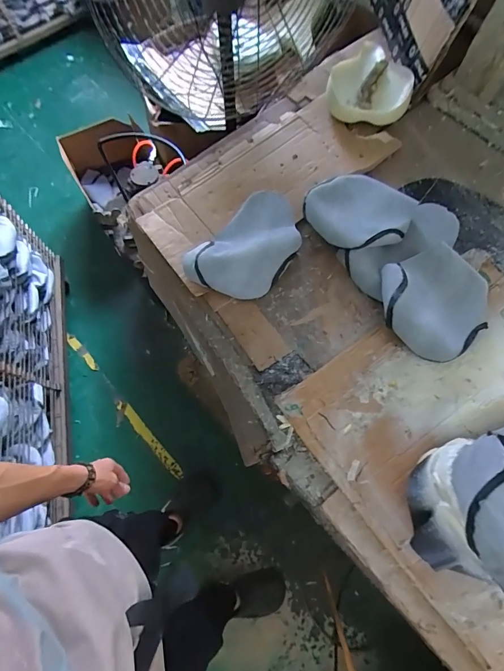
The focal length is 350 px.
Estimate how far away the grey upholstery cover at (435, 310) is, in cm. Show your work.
Edges: (441, 243), (440, 362)
Physical size ~ 23.4 cm
Size in the image = sqrt((441 - 440)**2 + (362 - 243)**2) = 119 px
Distance = focal length * physical size / size in the image = 350 * 23.4 / 119 = 68.8 cm
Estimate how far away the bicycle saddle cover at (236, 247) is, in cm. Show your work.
Edges: (195, 283), (287, 200)
Physical size ~ 25.8 cm
Size in the image = sqrt((287 - 195)**2 + (283 - 200)**2) = 124 px
Distance = focal length * physical size / size in the image = 350 * 25.8 / 124 = 72.8 cm
